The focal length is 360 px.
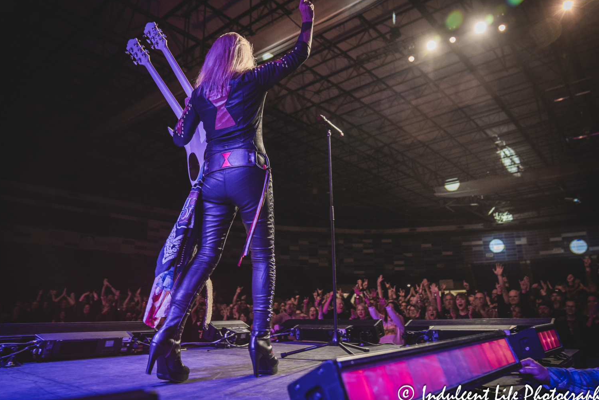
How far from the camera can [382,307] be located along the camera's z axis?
24.5ft

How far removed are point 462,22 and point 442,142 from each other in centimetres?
611

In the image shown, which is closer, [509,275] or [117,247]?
[117,247]

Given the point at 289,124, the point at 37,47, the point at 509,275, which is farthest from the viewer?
the point at 509,275

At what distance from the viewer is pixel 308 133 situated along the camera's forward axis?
11982mm

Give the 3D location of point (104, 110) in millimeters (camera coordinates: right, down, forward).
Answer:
(-5449, -2511, 9967)

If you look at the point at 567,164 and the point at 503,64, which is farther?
the point at 567,164

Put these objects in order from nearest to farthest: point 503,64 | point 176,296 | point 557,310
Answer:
point 176,296
point 557,310
point 503,64

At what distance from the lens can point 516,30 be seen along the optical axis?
8062 millimetres

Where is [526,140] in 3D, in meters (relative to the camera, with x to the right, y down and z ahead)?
(8.25, -2.17, 13.25)

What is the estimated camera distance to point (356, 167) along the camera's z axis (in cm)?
1457

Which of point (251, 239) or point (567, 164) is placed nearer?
point (251, 239)

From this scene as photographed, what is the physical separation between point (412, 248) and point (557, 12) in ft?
45.6

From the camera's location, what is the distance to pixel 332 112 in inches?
445

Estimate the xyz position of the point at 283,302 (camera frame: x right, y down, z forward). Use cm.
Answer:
(-56, 359, 1272)

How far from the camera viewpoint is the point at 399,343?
4.62 meters

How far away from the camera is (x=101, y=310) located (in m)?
9.21

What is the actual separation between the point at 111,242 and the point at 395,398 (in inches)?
560

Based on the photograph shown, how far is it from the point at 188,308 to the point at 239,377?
383 mm

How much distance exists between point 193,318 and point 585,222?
18.0 m

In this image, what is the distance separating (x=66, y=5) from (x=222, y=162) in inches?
296

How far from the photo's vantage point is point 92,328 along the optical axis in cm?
267

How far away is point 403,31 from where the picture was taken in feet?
27.6
